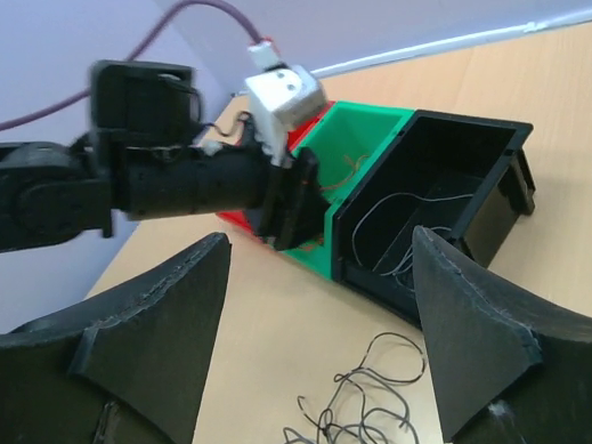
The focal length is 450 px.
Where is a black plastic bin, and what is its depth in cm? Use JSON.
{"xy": [443, 156], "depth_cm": 45.7}
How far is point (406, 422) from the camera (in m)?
0.33
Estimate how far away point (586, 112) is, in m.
0.44
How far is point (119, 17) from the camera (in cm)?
78.6
